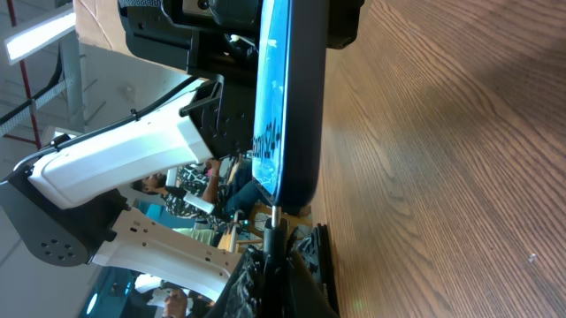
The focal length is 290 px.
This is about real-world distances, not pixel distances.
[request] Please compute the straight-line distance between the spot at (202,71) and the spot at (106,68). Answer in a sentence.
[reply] The 3D distance between the spot at (202,71) and the spot at (106,68) comes to 529.9 cm.
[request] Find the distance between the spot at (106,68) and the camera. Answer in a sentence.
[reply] The range from the camera to the spot at (106,68) is 456.2 cm.
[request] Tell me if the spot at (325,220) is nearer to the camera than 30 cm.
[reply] no
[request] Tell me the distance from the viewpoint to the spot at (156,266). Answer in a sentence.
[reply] The camera's distance to the spot at (156,266) comes out to 37.1 cm.
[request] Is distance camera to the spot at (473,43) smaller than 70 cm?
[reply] yes
